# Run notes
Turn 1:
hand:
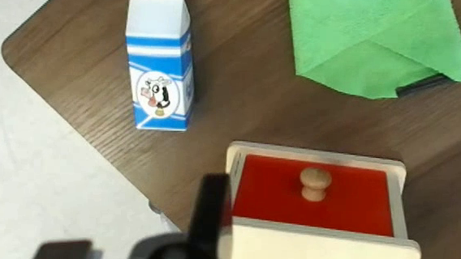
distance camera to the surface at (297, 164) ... 48.1 centimeters
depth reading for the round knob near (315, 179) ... 44.6 centimeters
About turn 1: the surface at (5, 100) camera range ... 139.1 centimeters
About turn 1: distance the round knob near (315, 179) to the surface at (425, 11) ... 14.7 centimeters
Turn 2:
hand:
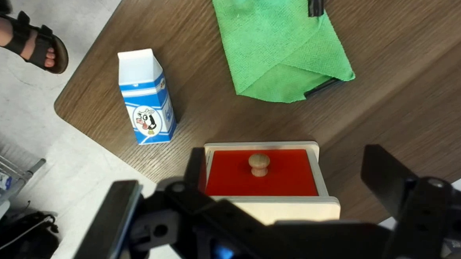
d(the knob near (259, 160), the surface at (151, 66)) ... 15.3 centimeters
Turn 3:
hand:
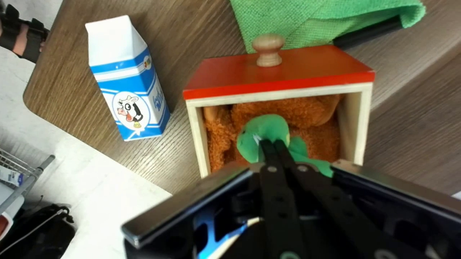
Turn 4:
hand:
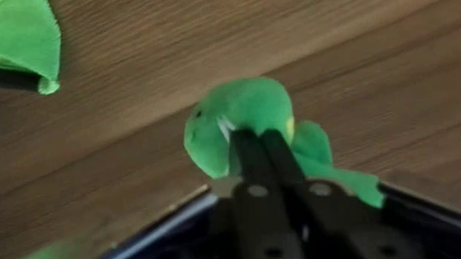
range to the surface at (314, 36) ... 33.5 centimeters
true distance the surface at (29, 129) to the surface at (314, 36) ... 19.4 centimeters
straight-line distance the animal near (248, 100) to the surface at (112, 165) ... 22.9 centimeters
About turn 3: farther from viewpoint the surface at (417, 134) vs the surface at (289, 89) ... The surface at (417, 134)
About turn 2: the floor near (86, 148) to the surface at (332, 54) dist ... 126.0 centimeters
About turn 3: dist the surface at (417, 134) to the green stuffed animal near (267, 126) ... 19.6 centimeters
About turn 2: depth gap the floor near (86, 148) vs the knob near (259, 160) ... 98.4 centimeters
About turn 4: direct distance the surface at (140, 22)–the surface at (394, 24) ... 15.0 centimeters
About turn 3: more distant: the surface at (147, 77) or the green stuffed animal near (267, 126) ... The surface at (147, 77)
